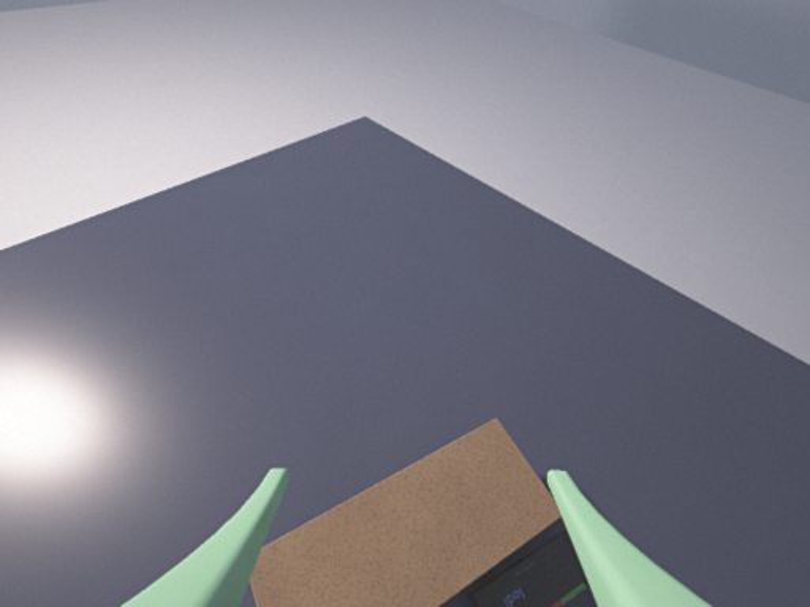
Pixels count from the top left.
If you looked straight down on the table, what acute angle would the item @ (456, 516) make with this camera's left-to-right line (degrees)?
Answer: 29
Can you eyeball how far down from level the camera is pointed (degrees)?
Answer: 50
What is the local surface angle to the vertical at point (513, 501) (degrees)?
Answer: 90
